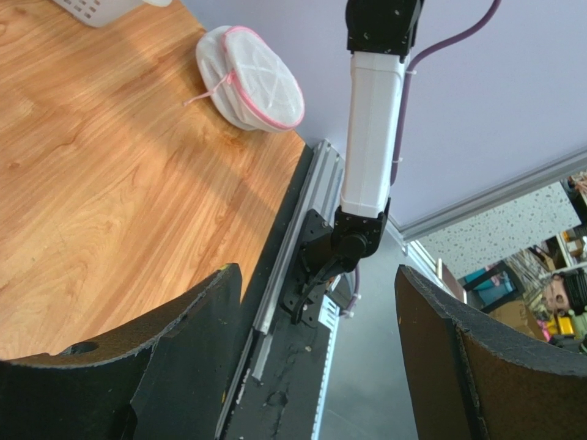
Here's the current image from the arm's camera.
Prompt: Depth order question: does point <83, 28> come after point <392, 249> going away from the camera?
Response: no

Prompt: Tell me the distance from the viewpoint to point <192, 260>. Measure in centimeters.
Response: 45.9 centimeters

Prompt: Which one is deeper in the image, point <173, 376> or point <357, 420>?
Response: point <357, 420>

Prompt: How far do you reckon point <210, 46> is from point <280, 280> in centimeters?
Response: 34.1 centimeters

Prompt: I need the actual distance from point <173, 376> to point <392, 249>, not the on-screen one. Measure in centimeters.
Response: 80.3 centimeters

Prompt: Point <192, 260> to point <357, 420>, how far in centimeters?
Response: 32.1 centimeters

Prompt: i need the depth for point <280, 280>
Measure in centimeters.
Response: 54.3 centimeters

Prompt: Need depth of point <210, 46> from the camera. Measure in centimeters.
Response: 56.2 centimeters

